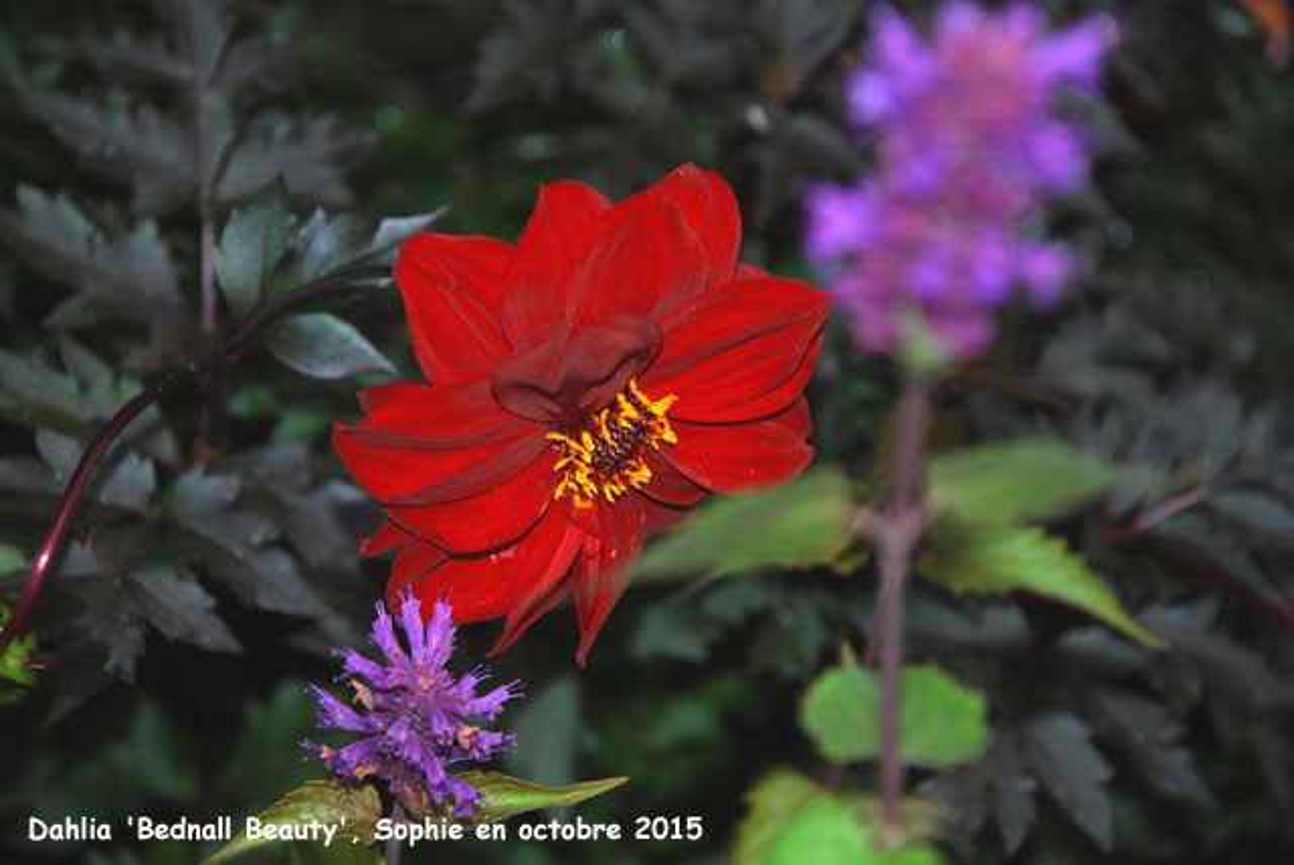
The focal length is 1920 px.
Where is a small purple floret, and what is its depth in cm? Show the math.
Pixel: (413, 712)
Edge pixels: (379, 603), (433, 801)
Apparent size = sqrt((433 - 379)^2 + (801 - 603)^2) = 205 px
Real size ≈ 3.6 cm
Depth = focal length * real size / apparent size = 1920 * 3.6 / 205 = 33.7 cm
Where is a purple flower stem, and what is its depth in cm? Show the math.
Pixel: (896, 566)
Edge pixels: (888, 837), (912, 376)
Apparent size = sqrt((912 - 888)^2 + (837 - 376)^2) = 462 px
Real size ≈ 6.5 cm
Depth = focal length * real size / apparent size = 1920 * 6.5 / 462 = 27.0 cm
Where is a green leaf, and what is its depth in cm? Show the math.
Pixel: (1030, 574)
Edge pixels: (939, 544), (1167, 643)
Apparent size = sqrt((1167 - 939)^2 + (643 - 544)^2) = 249 px
Real size ≈ 4.2 cm
Depth = focal length * real size / apparent size = 1920 * 4.2 / 249 = 32.4 cm
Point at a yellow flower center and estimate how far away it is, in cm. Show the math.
Pixel: (611, 447)
Edge pixels: (555, 498), (672, 395)
Apparent size = sqrt((672 - 555)^2 + (498 - 395)^2) = 156 px
Real size ≈ 3.1 cm
Depth = focal length * real size / apparent size = 1920 * 3.1 / 156 = 38.2 cm
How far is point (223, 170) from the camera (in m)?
0.478
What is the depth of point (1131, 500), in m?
0.490
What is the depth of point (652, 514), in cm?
38.9
